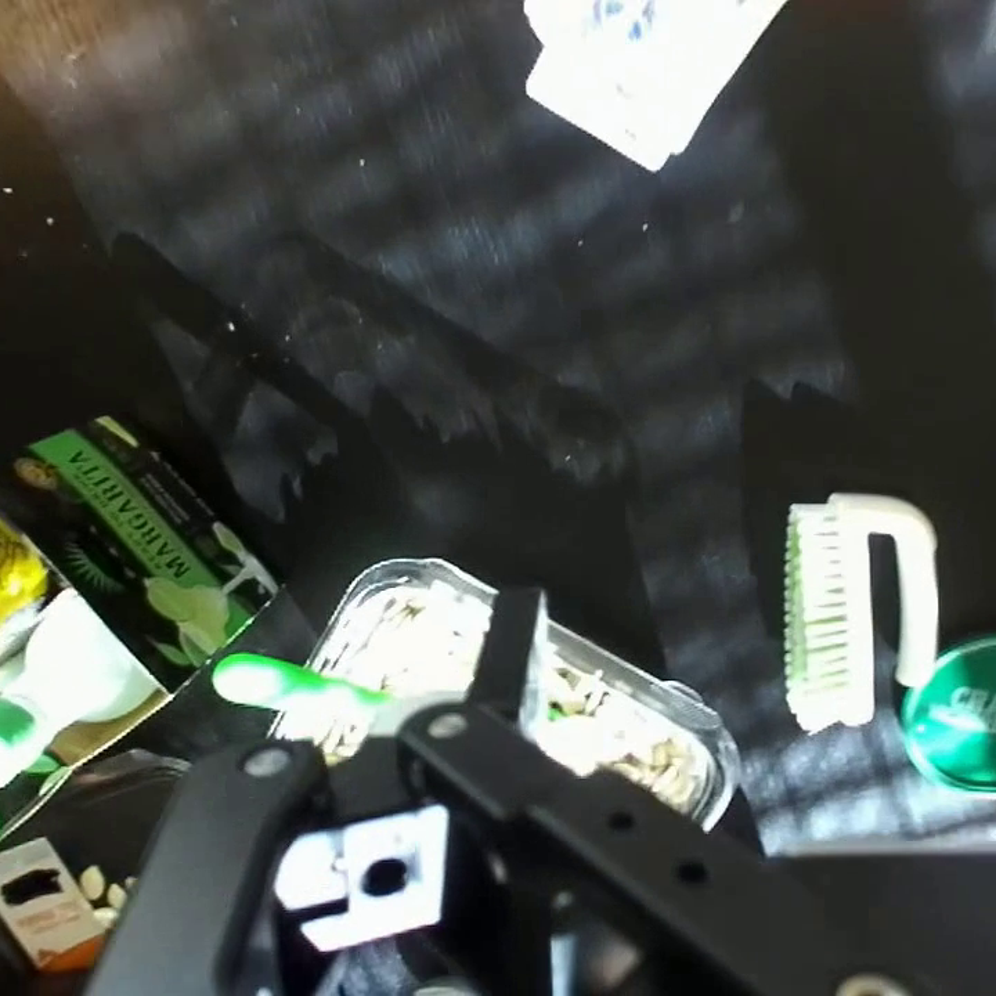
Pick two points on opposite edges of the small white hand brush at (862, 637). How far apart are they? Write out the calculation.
Physical size ≈ 10.1 cm
Edge pixels: (862, 494), (862, 724)
Apparent size = 724 - 494 = 230 px
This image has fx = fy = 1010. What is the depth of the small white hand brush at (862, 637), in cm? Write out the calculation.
Distance = focal length · physical size / apparent size = 1010 · 10.1 / 230 = 44.4 cm
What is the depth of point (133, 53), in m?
0.418
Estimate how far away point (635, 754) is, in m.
0.443
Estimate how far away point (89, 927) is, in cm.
55.1
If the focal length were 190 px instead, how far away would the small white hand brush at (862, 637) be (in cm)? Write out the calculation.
Distance = focal length · physical size / apparent size = 190 · 10.1 / 230 = 8.3 cm
